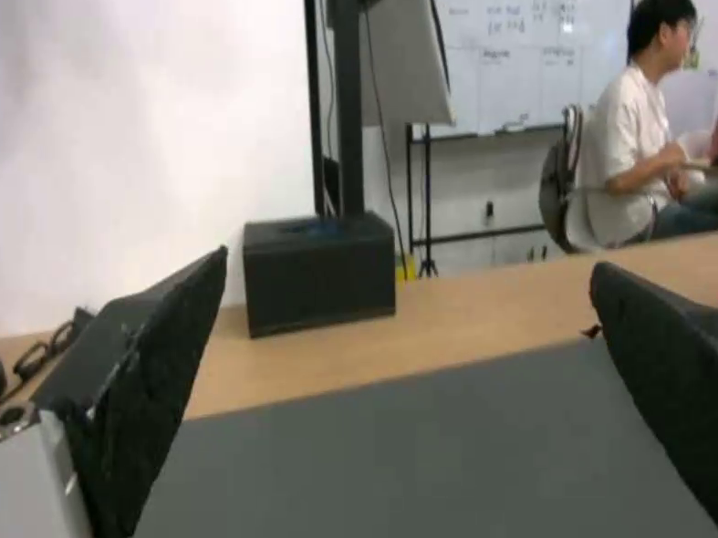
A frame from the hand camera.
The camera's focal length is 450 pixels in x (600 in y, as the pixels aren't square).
I want to know how far the spot at pixel column 611, row 232 is from the camera.
[a] 93 centimeters [b] 200 centimeters
-> [b] 200 centimeters
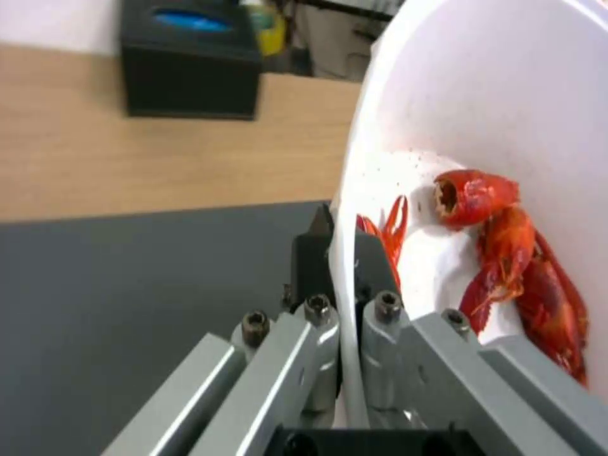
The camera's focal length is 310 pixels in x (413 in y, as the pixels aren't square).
I want to know how far the spot at pixel column 95, row 418 is from the camera.
[a] 13 centimeters [b] 28 centimeters
-> [b] 28 centimeters
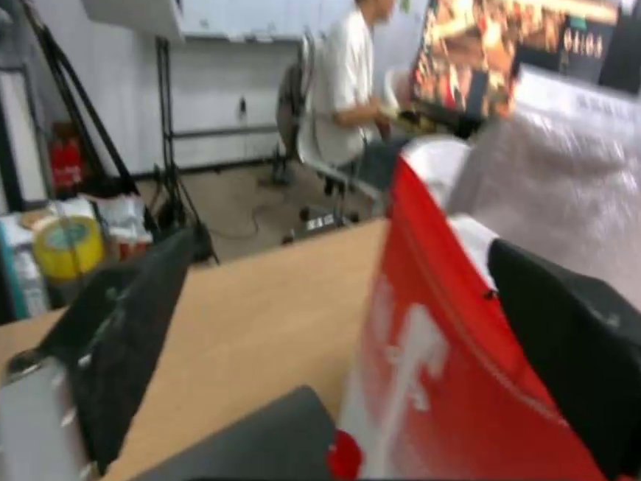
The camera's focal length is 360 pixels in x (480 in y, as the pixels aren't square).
I want to know how far the spot at pixel column 301, row 438 is from the camera.
[a] 42 centimeters [b] 19 centimeters [c] 28 centimeters
-> [a] 42 centimeters
